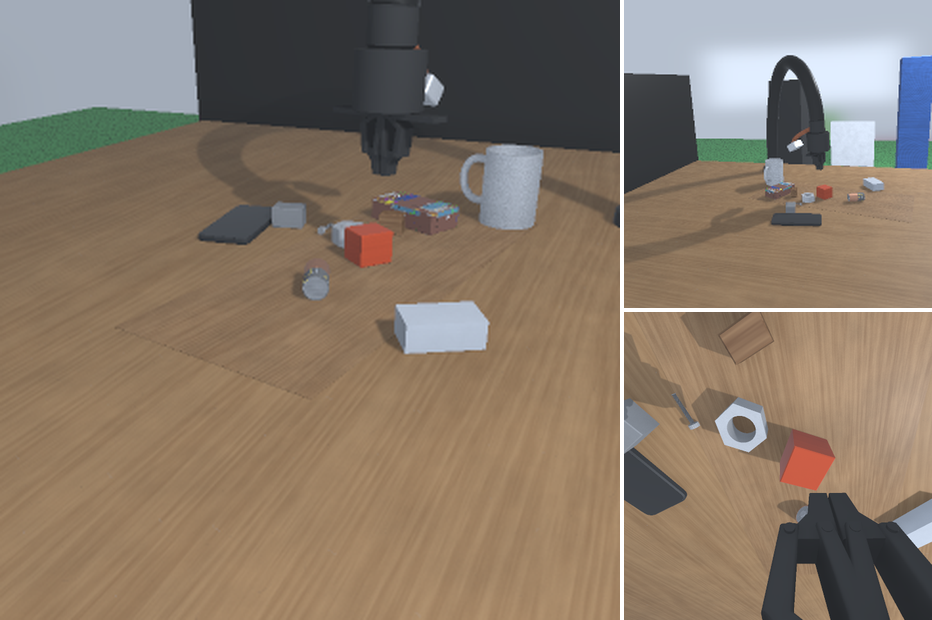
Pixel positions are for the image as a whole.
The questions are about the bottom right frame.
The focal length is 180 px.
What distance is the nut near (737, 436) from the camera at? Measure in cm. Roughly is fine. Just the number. 17
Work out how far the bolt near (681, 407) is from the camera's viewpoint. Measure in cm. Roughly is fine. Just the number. 16
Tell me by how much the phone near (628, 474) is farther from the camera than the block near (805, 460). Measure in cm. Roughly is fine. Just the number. 5
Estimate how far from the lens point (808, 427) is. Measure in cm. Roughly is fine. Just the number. 17
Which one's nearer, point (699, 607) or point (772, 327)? point (772, 327)
